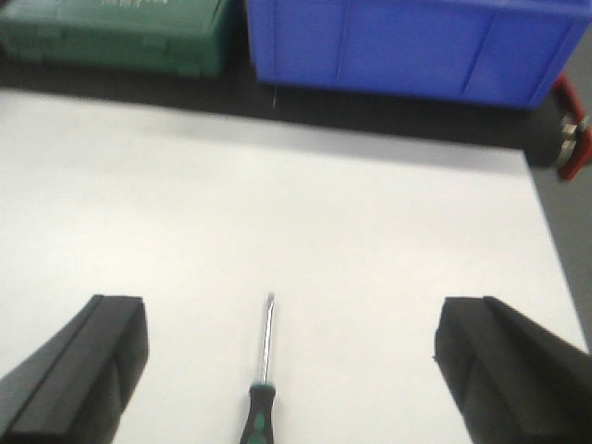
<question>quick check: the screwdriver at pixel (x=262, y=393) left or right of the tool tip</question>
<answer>left</answer>
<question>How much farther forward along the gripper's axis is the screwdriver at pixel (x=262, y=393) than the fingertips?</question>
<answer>roughly 22.9 centimetres</answer>
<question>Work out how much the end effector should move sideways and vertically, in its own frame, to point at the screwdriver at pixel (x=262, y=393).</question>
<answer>2.7 centimetres left; 24.0 centimetres down</answer>
